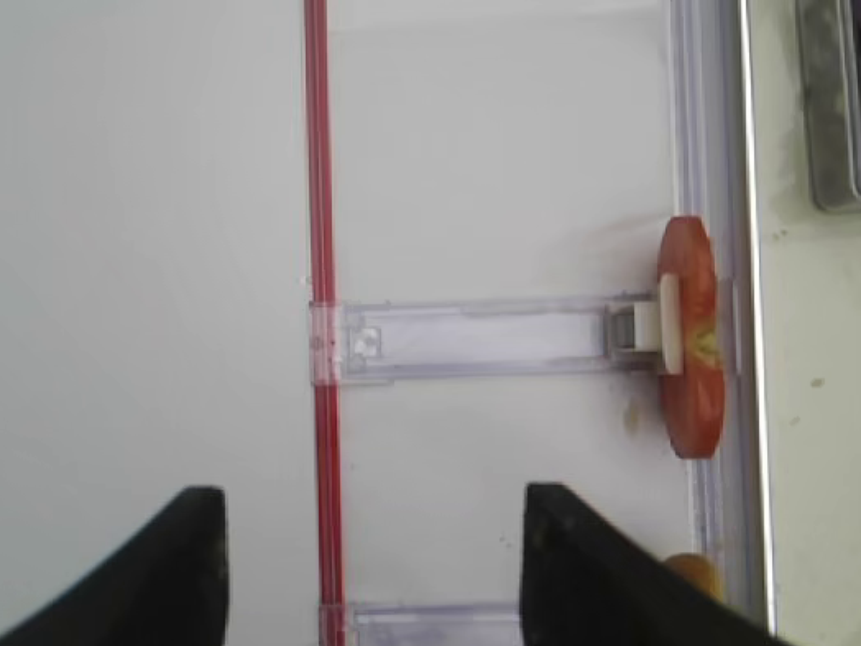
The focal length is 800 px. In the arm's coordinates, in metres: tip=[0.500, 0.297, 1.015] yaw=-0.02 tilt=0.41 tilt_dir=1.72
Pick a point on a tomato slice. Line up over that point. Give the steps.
Tomato slice: pixel (690, 395)
Where the gripper would land: (406, 431)
Offset right in the image ~ 0.109 m
Offset up in the image ~ 0.017 m
Image right, in the arm's axes = (cos(yaw), sin(yaw)) = (cos(-0.02), sin(-0.02)) = (1.000, -0.020)
Image up, in the arm's axes = (-sin(yaw), cos(yaw)) = (0.020, 1.000)
Move = offset right * image right + offset up * image up = 0.109 * (1.000, -0.020) + 0.017 * (0.020, 1.000) = (0.109, 0.015) m
Target = tip + move = (0.500, 0.297) + (0.109, 0.015) = (0.609, 0.312) m
Length of the move = sqrt(0.109**2 + 0.015**2) = 0.110 m
Lined up before the move (within 0.02 m)? 0.110 >= 0.02, so no
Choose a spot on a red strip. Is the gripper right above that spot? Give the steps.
Red strip: pixel (322, 247)
Where the gripper would land: (406, 431)
Offset right in the image ~ -0.038 m
Offset up in the image ~ 0.085 m
Image right, in the arm's axes = (cos(yaw), sin(yaw)) = (cos(-0.02), sin(-0.02)) = (1.000, -0.020)
Image up, in the arm's axes = (-sin(yaw), cos(yaw)) = (0.020, 1.000)
Move = offset right * image right + offset up * image up = -0.038 * (1.000, -0.020) + 0.085 * (0.020, 1.000) = (-0.036, 0.086) m
Target = tip + move = (0.500, 0.297) + (-0.036, 0.086) = (0.464, 0.383) m
Length of the move = sqrt((-0.036)**2 + 0.086**2) = 0.093 m
Lined up (within 0.02 m)? 0.093 >= 0.02, so no
